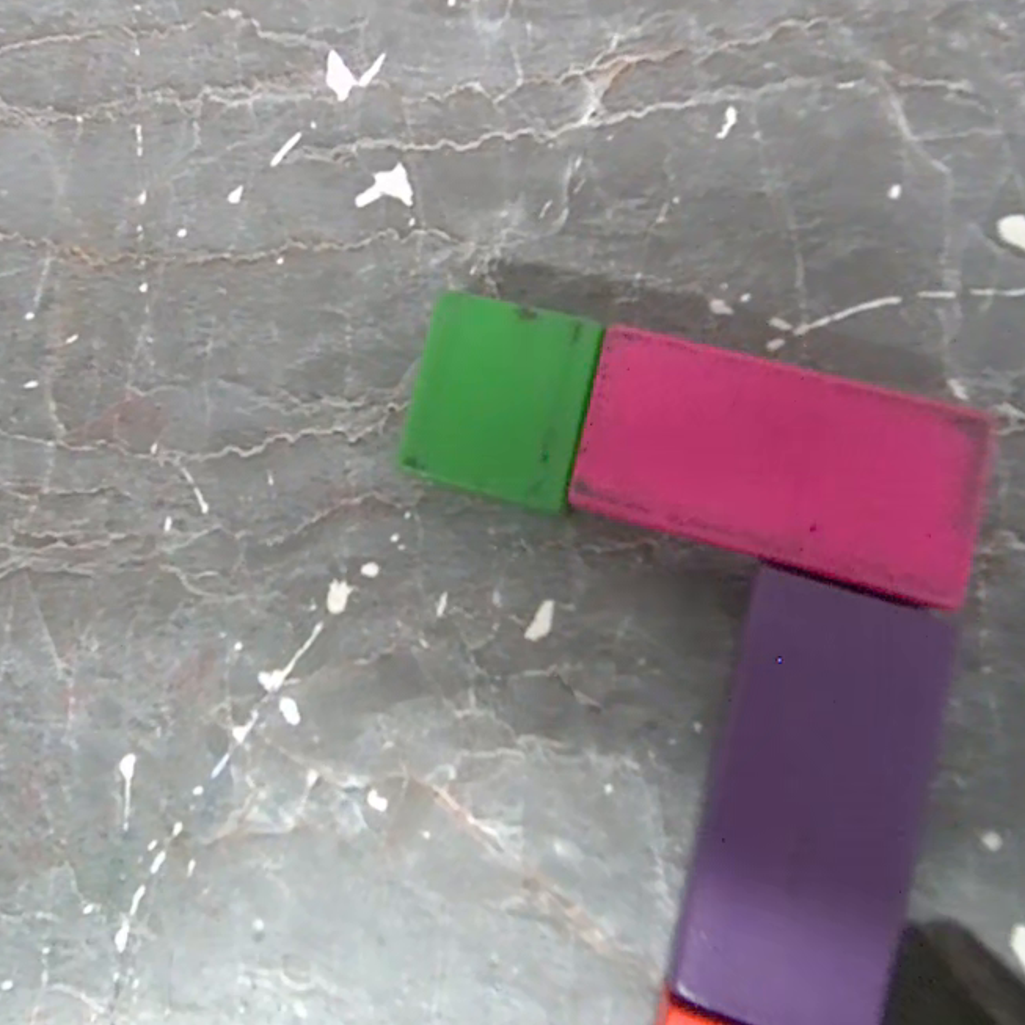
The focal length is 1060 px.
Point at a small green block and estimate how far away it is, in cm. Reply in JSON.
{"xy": [499, 397], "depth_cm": 17.5}
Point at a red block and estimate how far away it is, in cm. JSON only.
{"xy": [813, 470], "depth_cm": 16.4}
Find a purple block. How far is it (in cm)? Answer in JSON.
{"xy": [845, 666], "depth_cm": 15.8}
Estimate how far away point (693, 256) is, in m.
0.188
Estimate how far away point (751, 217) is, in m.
0.187
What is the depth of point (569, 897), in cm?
17.3
